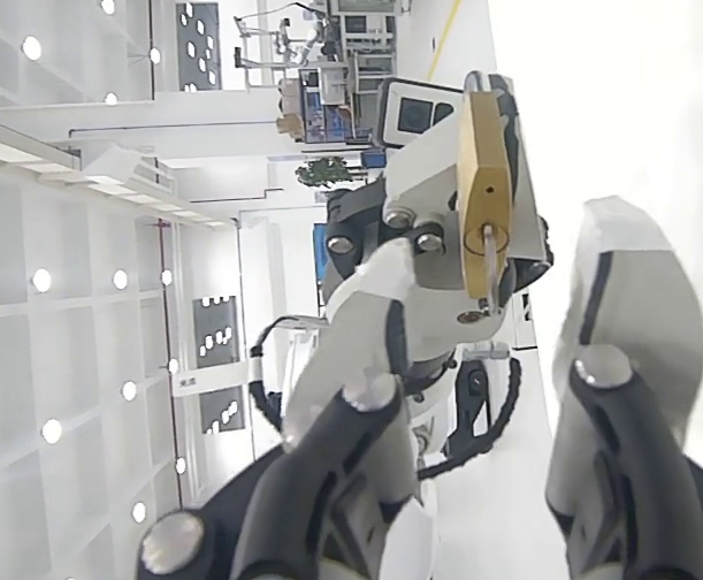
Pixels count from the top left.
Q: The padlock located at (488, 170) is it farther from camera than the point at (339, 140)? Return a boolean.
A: False
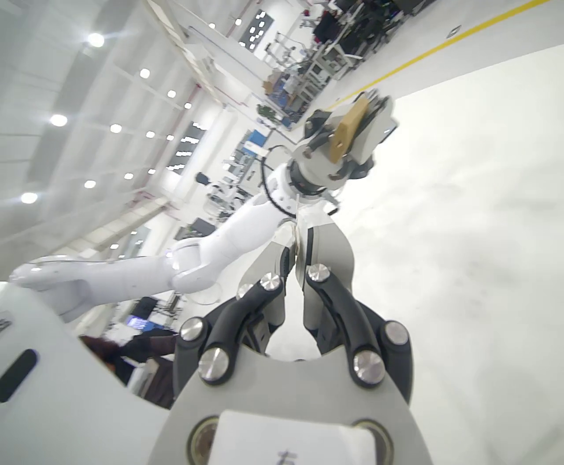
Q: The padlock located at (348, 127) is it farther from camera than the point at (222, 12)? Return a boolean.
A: False
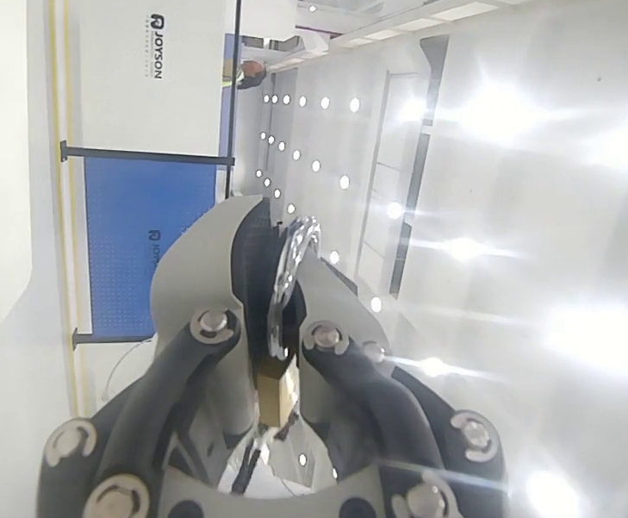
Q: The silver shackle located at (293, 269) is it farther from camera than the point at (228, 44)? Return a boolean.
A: False
